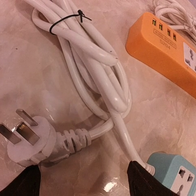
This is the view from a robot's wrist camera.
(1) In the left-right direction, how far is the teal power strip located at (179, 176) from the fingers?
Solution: right: 0.085m
